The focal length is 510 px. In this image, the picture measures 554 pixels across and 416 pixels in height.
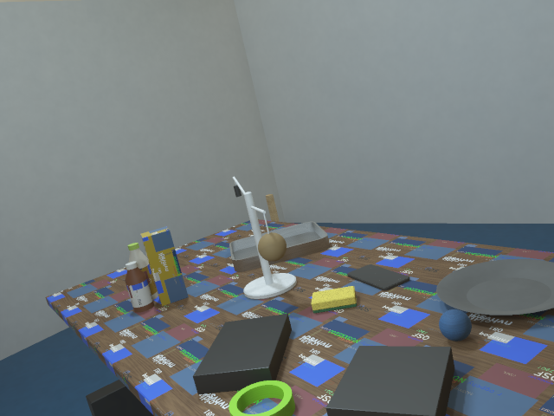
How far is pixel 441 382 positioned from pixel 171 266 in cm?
85.0

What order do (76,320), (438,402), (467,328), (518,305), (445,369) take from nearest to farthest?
(438,402)
(445,369)
(467,328)
(518,305)
(76,320)

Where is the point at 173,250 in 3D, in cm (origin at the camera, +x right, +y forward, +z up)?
(-28.0, 137.2, -11.6)

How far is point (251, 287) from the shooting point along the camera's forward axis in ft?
4.343

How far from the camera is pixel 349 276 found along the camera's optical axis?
1.266 m

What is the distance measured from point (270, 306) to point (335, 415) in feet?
1.689

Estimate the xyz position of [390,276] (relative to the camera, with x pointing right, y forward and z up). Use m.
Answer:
(0.267, 1.193, -0.162)

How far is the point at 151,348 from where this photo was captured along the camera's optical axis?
1127mm

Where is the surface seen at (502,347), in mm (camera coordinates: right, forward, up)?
(365, 822, -225)

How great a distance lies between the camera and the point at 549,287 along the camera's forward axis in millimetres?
974

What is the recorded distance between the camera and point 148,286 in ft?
4.552

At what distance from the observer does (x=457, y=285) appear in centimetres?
105.6

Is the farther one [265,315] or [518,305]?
[265,315]

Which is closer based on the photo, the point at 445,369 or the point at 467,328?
the point at 445,369

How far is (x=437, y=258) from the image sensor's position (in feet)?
4.132

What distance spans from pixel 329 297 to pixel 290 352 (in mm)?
189

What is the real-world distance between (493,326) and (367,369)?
270mm

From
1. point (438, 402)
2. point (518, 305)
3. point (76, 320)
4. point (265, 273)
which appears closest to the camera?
point (438, 402)

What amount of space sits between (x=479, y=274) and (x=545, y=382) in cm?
39.0

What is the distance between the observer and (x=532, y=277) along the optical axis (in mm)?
1025

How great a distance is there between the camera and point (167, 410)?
866mm

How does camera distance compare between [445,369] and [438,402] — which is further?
[445,369]

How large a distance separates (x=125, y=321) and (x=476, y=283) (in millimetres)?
865
